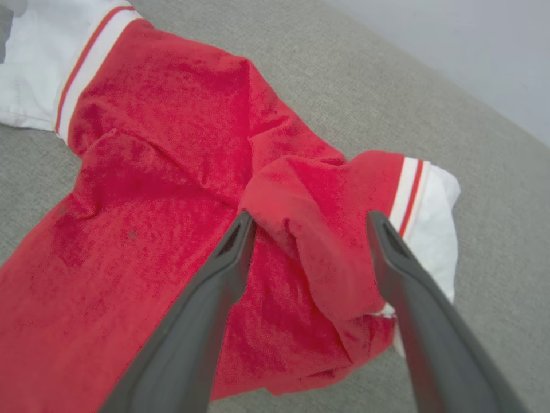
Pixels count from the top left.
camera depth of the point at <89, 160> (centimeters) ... 16
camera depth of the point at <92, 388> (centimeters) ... 14
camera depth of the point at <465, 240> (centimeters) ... 20
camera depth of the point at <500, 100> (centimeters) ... 41
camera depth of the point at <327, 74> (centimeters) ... 25
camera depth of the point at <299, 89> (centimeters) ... 23
